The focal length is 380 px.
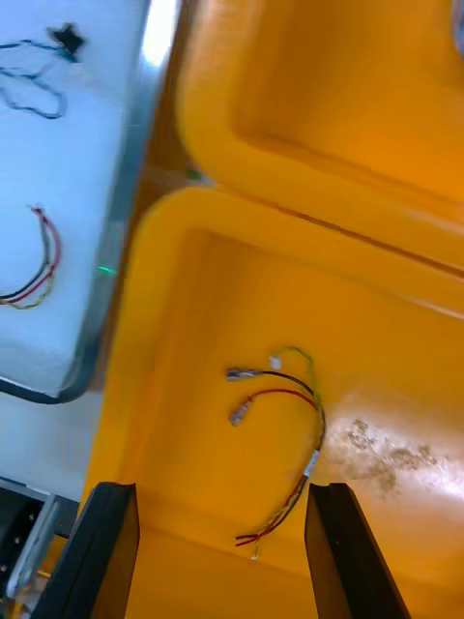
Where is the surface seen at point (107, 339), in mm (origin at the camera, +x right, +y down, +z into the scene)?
(-66, 18, 219)

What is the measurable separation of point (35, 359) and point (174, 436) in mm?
105

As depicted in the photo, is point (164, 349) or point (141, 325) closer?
point (141, 325)

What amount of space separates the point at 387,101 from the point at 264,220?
9.2 centimetres

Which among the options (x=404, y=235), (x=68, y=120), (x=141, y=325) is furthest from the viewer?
(x=68, y=120)

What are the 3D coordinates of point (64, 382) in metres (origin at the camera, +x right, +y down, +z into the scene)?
(-0.094, 0.043, 0.223)

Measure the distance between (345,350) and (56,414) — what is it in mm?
207

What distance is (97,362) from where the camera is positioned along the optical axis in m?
0.21

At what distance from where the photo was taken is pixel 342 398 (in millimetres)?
235

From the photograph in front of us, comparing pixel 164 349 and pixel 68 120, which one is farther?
pixel 164 349

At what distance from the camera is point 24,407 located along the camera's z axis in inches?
10.95

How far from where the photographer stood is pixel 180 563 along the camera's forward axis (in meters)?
0.30

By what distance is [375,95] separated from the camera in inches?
6.57

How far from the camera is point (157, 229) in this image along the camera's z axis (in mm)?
138

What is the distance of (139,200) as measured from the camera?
18.0cm

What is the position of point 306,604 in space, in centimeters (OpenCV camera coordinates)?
(6.7, 23.9, 30.4)

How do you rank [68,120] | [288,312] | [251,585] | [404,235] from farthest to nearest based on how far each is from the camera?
[251,585]
[288,312]
[68,120]
[404,235]

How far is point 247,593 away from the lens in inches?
11.68

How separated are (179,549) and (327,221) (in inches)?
11.62

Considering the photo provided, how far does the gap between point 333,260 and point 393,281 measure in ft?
0.08

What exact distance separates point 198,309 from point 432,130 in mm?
145

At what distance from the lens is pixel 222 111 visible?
4.73 inches

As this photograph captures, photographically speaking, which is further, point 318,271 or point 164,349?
point 164,349
